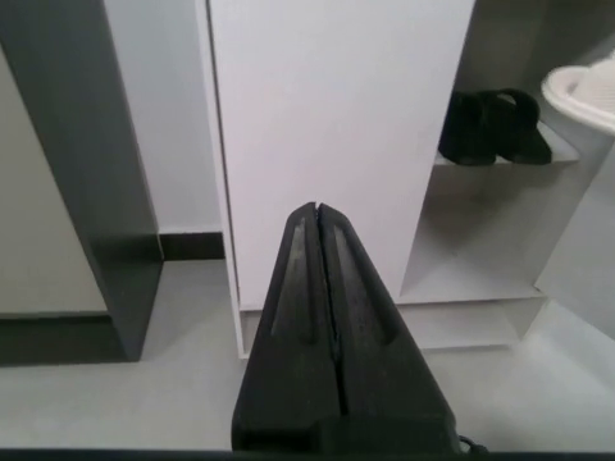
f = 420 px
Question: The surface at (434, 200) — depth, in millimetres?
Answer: That's 732 millimetres.

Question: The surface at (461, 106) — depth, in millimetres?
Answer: That's 564 millimetres.

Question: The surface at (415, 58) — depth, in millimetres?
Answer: That's 374 millimetres.

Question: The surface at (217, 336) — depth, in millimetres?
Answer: That's 658 millimetres.

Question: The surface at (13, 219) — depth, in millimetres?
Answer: That's 429 millimetres.

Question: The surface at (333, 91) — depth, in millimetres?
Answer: That's 384 millimetres.

